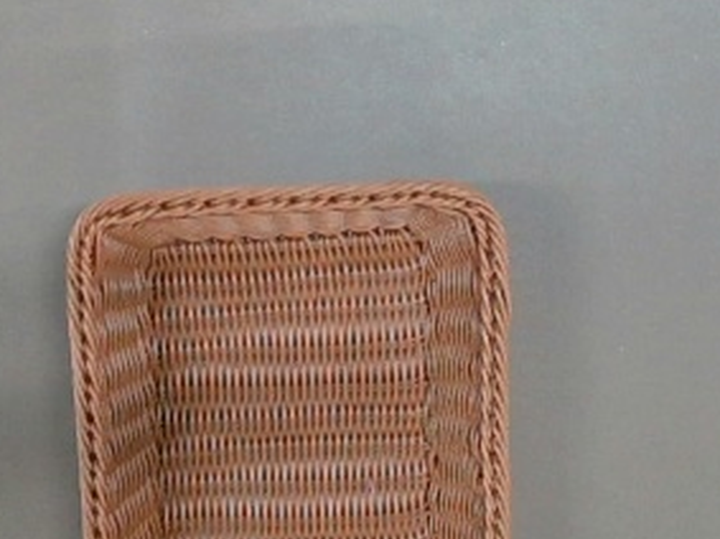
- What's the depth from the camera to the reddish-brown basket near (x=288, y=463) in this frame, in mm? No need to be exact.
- roughly 610 mm
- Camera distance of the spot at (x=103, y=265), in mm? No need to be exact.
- roughly 551 mm
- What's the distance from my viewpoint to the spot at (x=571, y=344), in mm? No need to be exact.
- roughly 616 mm
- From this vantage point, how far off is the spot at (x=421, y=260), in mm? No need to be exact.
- roughly 599 mm
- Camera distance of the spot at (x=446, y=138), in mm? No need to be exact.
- roughly 595 mm
